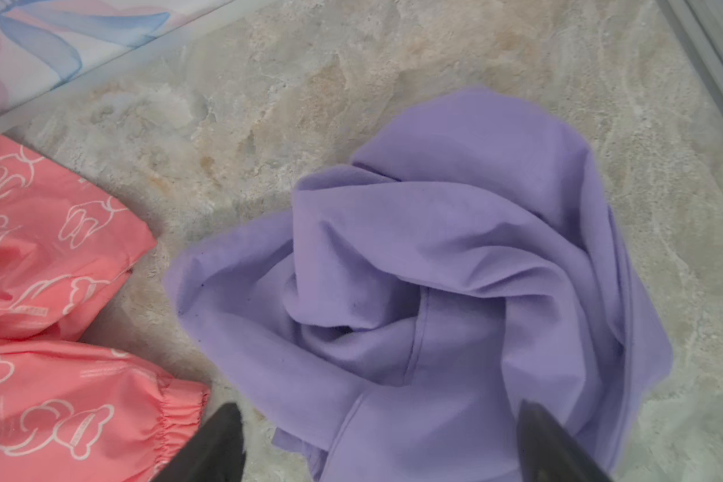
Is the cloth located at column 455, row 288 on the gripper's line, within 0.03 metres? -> no
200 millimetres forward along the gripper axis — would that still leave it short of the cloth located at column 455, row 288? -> no
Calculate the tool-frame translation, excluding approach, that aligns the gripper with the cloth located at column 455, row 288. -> 0.040 metres to the right, then 0.041 metres down
